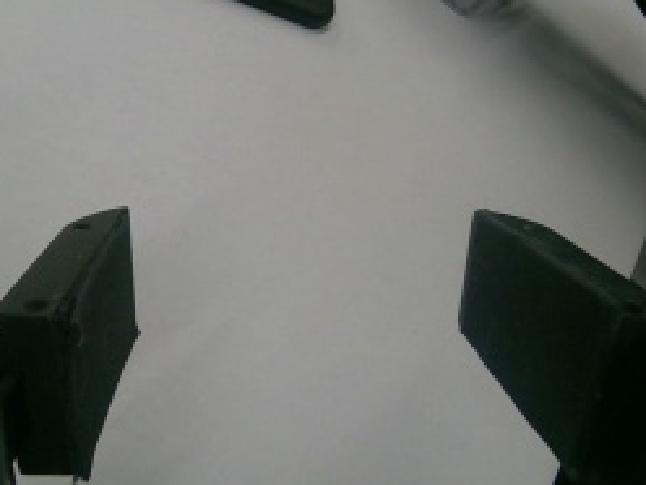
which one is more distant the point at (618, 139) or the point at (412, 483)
The point at (618, 139).
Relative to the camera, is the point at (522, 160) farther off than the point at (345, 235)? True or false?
True.
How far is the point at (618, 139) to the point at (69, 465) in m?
0.383 meters.
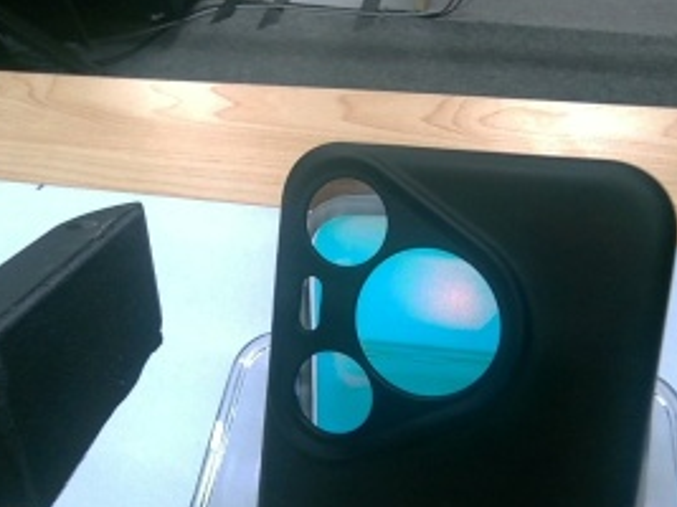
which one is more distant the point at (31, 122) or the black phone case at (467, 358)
The point at (31, 122).
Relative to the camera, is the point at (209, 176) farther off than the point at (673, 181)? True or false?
True.
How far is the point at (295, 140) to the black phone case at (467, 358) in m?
0.215 meters.
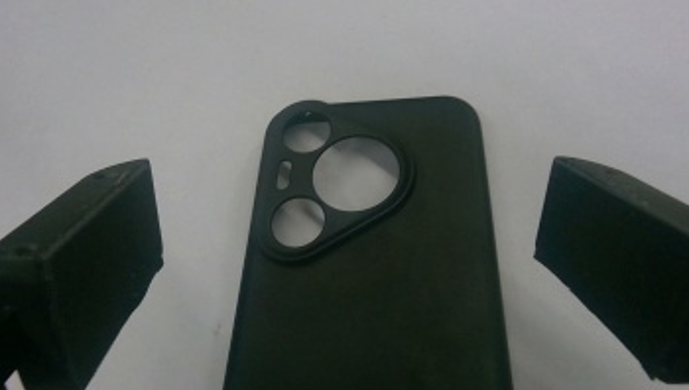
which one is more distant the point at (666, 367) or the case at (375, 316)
The case at (375, 316).
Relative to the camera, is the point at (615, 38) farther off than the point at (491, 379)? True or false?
True.
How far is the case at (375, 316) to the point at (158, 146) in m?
0.117 meters.
